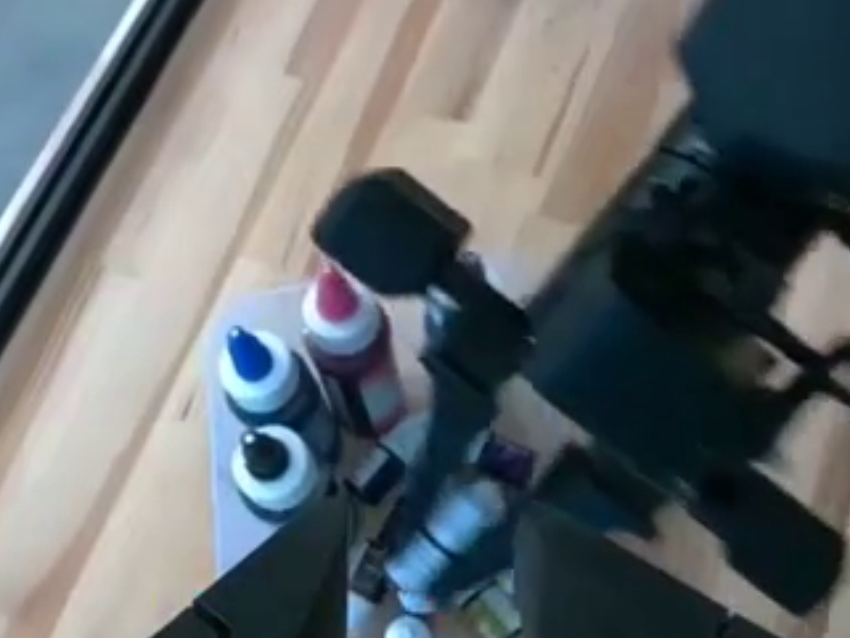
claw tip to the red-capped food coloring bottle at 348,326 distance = 21 cm
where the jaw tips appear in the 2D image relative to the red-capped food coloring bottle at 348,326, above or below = below
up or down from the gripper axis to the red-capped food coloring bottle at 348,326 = down
